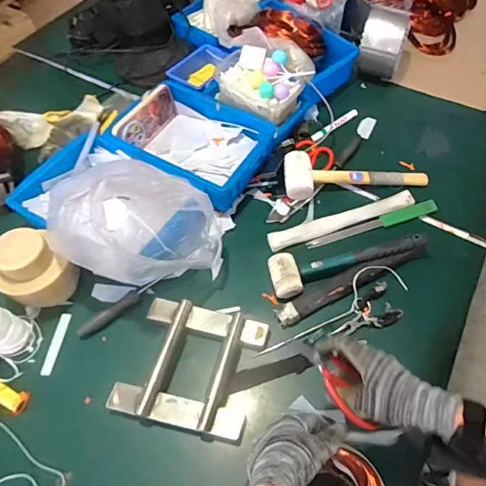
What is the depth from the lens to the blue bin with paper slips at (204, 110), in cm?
85.2
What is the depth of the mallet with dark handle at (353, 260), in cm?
75.6
